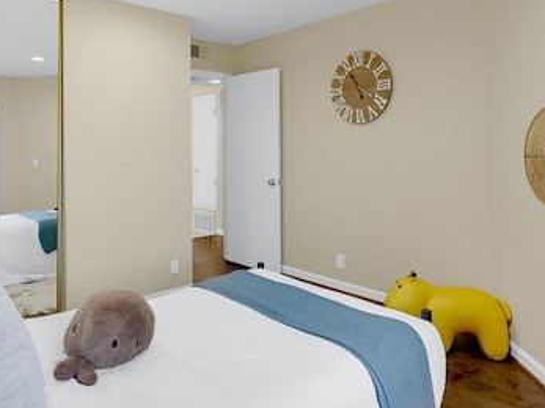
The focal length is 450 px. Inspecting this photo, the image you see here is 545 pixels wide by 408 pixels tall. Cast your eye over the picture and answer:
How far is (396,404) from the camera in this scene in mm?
1675

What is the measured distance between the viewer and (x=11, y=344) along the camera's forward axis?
3.77ft

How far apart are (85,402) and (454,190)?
114 inches

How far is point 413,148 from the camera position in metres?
3.62

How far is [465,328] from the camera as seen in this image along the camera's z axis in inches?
119

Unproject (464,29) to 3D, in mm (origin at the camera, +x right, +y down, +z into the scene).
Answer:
(1390, -1286, 3227)

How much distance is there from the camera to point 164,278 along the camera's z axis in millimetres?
3847

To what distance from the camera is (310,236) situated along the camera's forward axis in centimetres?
450

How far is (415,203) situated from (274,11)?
6.63ft

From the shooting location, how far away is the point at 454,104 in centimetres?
336

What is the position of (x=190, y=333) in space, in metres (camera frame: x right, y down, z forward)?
(-0.34, 0.52, 1.87)

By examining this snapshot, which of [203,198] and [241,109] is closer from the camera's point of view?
[241,109]

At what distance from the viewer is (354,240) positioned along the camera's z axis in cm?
412

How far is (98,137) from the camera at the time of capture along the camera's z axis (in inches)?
132

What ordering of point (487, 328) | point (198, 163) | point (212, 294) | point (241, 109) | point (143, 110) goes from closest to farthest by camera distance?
point (212, 294), point (487, 328), point (143, 110), point (241, 109), point (198, 163)

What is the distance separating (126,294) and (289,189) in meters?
3.09

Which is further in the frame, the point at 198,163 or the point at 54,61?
the point at 198,163

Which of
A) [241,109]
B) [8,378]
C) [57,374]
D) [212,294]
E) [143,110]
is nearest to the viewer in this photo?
[8,378]

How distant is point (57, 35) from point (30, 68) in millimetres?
315

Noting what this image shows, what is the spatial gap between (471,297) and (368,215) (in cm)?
119

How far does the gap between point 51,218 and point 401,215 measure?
8.98 ft

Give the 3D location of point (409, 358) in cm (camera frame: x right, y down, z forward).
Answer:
(50, 57, 178)

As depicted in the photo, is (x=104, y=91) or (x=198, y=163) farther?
(x=198, y=163)
